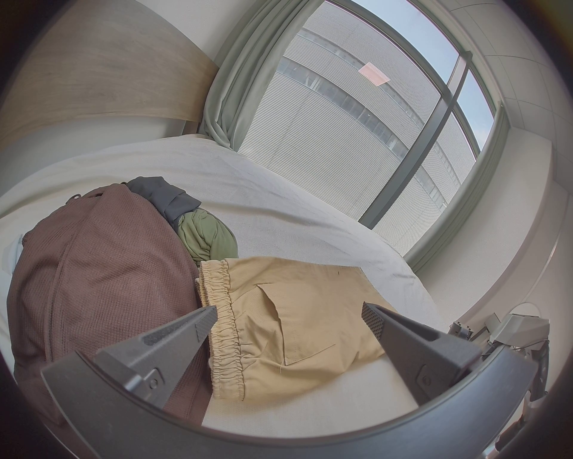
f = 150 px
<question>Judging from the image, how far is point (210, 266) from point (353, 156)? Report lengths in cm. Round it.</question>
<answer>134 centimeters</answer>
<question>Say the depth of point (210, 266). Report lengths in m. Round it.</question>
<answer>0.17 meters</answer>
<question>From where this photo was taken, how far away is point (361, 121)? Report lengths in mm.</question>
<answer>1002 millimeters</answer>
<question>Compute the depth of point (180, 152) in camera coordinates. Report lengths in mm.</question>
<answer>498 millimeters</answer>
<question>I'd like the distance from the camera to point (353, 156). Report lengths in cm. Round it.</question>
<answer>115 centimeters</answer>
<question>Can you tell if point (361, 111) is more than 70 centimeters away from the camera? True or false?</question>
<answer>true</answer>
